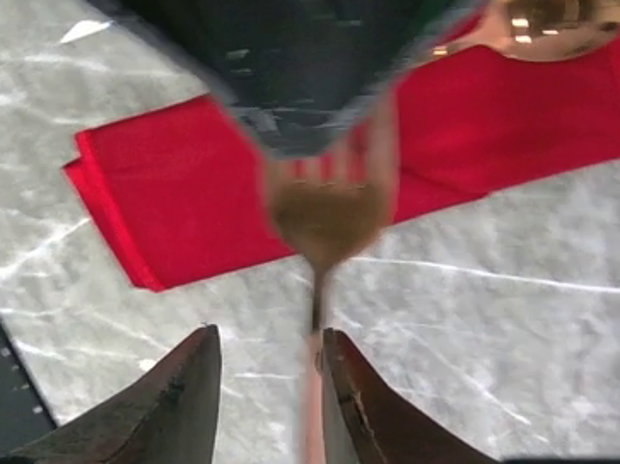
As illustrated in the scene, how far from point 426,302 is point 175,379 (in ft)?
0.79

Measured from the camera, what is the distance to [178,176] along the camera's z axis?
30.3cm

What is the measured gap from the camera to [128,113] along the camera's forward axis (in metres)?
0.32

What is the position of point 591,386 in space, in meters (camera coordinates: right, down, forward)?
(0.145, 0.080, 0.344)

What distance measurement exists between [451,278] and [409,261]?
0.90 inches

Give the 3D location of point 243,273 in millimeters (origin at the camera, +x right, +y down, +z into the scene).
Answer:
(-34, 22, 341)

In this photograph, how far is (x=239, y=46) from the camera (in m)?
0.10

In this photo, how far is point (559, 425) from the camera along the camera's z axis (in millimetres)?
356

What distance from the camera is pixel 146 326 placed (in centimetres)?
36.0

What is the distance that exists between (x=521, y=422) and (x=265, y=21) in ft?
1.05

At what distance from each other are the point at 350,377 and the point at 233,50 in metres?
0.05

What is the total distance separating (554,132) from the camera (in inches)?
11.01

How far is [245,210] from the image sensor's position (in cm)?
30.7

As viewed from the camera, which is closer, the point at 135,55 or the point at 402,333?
the point at 135,55

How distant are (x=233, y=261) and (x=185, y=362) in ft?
0.66

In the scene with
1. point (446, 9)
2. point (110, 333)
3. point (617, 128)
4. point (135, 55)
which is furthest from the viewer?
point (110, 333)

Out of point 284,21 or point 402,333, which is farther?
point 402,333

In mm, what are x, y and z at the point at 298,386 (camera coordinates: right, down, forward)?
(-7, 85, 365)

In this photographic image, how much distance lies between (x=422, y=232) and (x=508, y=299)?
55 mm

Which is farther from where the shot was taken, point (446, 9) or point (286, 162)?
point (286, 162)

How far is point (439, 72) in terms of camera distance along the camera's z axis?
28.0cm

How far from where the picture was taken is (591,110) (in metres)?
0.27

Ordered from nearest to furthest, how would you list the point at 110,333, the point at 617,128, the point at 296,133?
1. the point at 296,133
2. the point at 617,128
3. the point at 110,333
